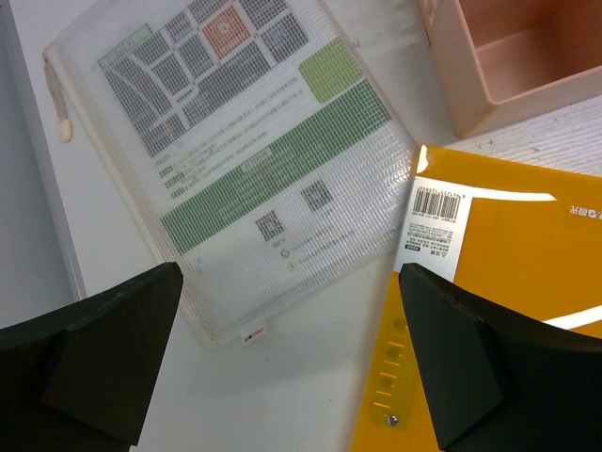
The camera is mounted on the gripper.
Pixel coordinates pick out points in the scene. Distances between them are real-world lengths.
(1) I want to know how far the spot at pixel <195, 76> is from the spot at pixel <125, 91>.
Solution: Around 6.9 centimetres
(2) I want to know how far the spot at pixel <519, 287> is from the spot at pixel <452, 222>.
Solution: Around 6.6 centimetres
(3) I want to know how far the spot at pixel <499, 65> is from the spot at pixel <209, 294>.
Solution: Around 28.4 centimetres
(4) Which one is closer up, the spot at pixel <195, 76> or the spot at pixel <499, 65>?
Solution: The spot at pixel <499, 65>
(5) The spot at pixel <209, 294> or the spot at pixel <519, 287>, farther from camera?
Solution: The spot at pixel <209, 294>
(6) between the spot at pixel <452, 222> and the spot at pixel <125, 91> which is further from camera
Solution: The spot at pixel <125, 91>
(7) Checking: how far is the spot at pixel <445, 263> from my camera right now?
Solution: Around 25.8 centimetres
